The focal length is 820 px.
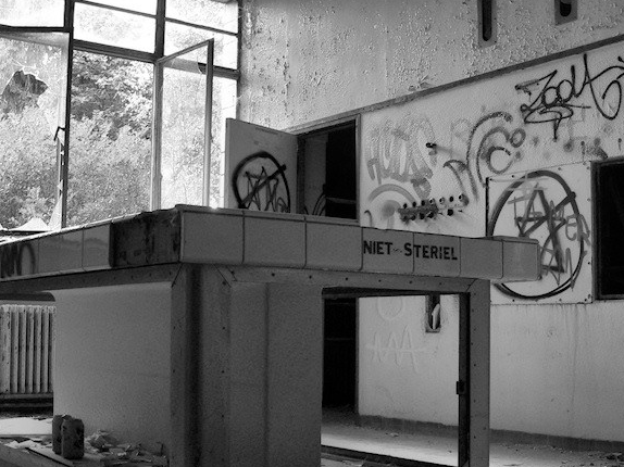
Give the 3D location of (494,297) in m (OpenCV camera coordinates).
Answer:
(1.37, 0.48, 6.18)

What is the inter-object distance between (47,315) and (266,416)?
5861 millimetres

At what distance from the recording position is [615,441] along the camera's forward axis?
526 centimetres

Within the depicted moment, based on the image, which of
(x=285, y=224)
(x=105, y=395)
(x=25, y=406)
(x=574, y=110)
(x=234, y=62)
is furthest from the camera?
(x=234, y=62)

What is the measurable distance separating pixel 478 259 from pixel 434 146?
4228 millimetres

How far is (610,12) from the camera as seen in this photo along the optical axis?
5.54m

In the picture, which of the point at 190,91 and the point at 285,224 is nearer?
the point at 285,224

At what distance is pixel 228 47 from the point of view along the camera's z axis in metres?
9.14

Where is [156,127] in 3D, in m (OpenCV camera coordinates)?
(-1.60, -1.08, 8.52)

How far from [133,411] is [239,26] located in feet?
22.3

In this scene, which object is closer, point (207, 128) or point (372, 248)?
point (372, 248)

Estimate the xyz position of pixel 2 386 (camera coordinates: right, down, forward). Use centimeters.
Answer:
(-283, 140, 750)

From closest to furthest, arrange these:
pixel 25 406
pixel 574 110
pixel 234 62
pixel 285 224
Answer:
pixel 285 224 < pixel 574 110 < pixel 25 406 < pixel 234 62

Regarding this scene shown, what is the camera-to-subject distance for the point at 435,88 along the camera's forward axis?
22.0ft

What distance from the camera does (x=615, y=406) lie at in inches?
209

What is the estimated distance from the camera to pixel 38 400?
7647mm

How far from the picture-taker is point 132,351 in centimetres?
299

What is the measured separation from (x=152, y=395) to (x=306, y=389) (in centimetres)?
68

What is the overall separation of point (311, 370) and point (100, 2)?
6.77m

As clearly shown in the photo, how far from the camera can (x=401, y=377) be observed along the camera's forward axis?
677 centimetres

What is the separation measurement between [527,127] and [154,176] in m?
4.05

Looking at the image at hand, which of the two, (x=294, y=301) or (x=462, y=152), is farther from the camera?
(x=462, y=152)

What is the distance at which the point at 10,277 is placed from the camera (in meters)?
2.82
